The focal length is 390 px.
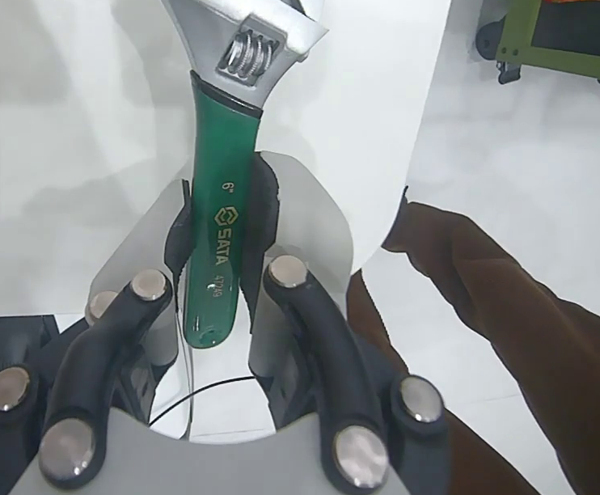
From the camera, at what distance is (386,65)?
141 millimetres

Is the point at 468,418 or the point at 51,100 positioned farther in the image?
the point at 468,418

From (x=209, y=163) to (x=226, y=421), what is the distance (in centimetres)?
121.2

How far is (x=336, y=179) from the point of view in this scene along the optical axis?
162 millimetres

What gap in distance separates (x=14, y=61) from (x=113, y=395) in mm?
110

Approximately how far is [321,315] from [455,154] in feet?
3.101

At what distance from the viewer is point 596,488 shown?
16.65 inches

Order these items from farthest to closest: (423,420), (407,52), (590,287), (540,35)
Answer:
(590,287) → (540,35) → (407,52) → (423,420)

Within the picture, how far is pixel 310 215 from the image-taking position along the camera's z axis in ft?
0.333

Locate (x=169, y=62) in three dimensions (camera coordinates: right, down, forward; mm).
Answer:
(-44, -62, 118)

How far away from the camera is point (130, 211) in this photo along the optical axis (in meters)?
0.144

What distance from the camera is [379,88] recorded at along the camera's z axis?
0.145 m

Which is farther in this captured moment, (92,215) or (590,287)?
(590,287)

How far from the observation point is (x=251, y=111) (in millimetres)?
98

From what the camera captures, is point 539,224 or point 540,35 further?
point 539,224

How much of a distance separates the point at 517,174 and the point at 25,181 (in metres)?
1.108

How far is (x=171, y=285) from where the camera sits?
84 mm

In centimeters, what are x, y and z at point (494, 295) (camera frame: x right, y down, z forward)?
(27.2, 6.5, 61.1)

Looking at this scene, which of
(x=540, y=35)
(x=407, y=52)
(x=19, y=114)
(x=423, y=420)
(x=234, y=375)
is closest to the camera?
(x=423, y=420)

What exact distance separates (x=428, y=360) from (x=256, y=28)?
4.434 ft

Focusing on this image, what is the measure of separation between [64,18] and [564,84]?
3.636 ft

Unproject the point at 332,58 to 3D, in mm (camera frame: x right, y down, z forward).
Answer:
(12, -67, 133)

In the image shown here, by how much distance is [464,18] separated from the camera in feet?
2.486
